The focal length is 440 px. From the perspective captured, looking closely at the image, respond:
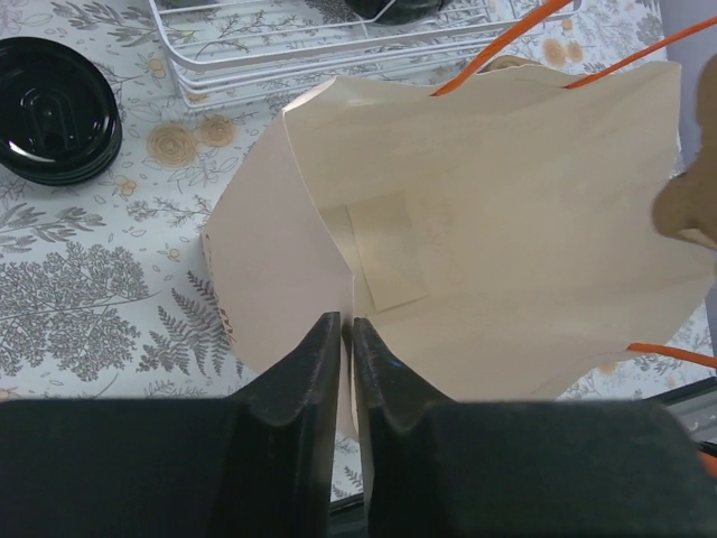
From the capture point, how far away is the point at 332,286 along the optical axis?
0.503ft

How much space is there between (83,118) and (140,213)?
82mm

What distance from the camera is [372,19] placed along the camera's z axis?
43.4 cm

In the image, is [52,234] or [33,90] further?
[52,234]

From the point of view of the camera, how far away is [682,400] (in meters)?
0.614

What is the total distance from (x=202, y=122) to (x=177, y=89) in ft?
0.114

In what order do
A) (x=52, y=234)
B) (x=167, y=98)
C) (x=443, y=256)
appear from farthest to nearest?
1. (x=443, y=256)
2. (x=167, y=98)
3. (x=52, y=234)

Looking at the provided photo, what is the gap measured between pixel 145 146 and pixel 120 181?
0.119 feet

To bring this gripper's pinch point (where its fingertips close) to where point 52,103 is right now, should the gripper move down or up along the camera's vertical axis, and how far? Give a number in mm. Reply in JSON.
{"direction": "up", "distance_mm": 137}

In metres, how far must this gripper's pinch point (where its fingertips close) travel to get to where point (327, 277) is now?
0.018

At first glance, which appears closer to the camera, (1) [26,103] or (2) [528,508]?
(2) [528,508]

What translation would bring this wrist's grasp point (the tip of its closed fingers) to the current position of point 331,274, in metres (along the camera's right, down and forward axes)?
(-0.005, -0.018, 0.000)

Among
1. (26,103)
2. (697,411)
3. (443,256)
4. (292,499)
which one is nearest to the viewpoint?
(292,499)

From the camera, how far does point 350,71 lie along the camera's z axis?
17.75 inches

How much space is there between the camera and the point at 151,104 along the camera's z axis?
372 mm

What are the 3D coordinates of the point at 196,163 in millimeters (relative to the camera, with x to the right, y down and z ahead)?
(-134, -96, 383)

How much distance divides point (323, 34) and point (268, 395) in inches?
17.57

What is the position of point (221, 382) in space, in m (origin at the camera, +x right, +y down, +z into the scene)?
(-0.110, 0.094, 0.375)

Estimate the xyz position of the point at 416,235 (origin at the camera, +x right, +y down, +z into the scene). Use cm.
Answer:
(6.7, -3.7, 44.2)

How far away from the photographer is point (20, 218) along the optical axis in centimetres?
32.9

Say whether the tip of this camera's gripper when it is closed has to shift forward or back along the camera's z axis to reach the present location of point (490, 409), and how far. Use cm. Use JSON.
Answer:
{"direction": "back", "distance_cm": 11.6}

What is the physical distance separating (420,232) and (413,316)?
8.5 centimetres

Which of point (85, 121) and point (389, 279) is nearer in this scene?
point (85, 121)

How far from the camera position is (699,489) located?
0.029 meters

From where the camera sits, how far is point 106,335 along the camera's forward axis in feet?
1.131

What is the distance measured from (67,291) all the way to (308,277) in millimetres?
264

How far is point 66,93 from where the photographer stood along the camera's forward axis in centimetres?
30.7
